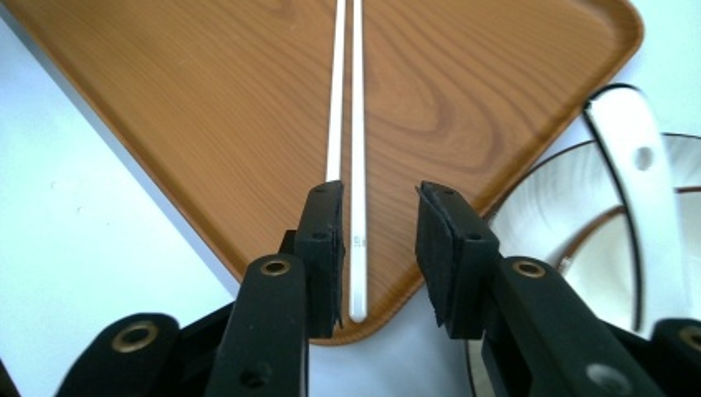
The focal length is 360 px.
Q1. What depth does the camera see the plate seen at x=571, y=205 at?
A1. 16cm

Q2. From this vantage point, how far off is the chopsticks seen at x=356, y=124?
A2. 19cm

Q3. Estimate the distance from the camera to the surface at x=548, y=253.
A3. 16cm

Q4. distance from camera to the surface at x=207, y=96?
A4. 20cm

